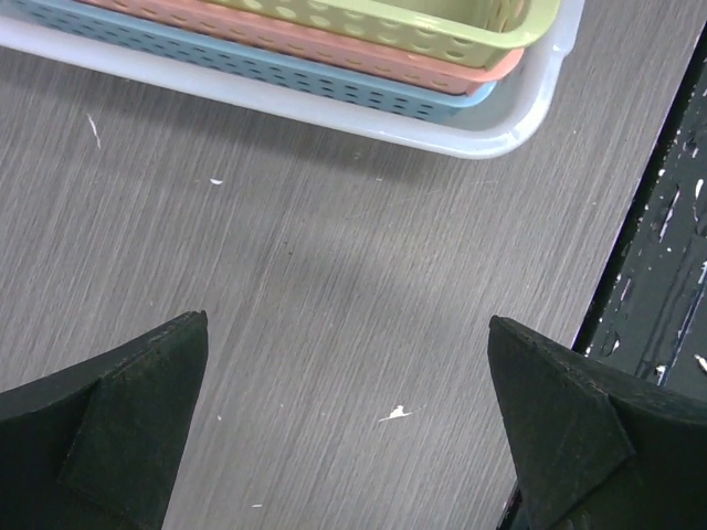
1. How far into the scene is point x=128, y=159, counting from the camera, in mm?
Looks like 334 mm.
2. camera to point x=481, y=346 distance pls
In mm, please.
I'd estimate 341 mm.
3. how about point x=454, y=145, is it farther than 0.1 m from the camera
yes
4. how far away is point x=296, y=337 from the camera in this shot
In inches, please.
Estimated at 13.3 in.
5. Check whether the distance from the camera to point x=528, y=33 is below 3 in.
no
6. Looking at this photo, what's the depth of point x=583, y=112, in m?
Its depth is about 0.338 m.
